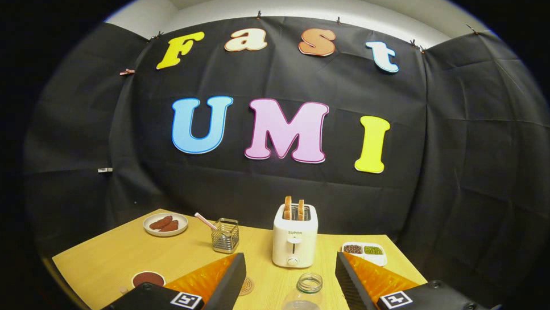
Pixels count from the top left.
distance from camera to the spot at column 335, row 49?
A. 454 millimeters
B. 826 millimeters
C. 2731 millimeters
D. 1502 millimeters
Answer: B. 826 millimeters
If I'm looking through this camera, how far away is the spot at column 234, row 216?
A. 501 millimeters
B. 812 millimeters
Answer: B. 812 millimeters
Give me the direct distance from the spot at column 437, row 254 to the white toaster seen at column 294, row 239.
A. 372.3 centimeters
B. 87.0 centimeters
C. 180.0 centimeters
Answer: B. 87.0 centimeters
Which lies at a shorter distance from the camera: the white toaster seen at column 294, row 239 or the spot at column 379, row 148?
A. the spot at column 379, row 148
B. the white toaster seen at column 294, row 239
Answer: B. the white toaster seen at column 294, row 239
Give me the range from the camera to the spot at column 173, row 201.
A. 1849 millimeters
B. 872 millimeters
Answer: B. 872 millimeters
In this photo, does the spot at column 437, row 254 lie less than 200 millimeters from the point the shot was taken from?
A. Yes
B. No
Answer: B. No
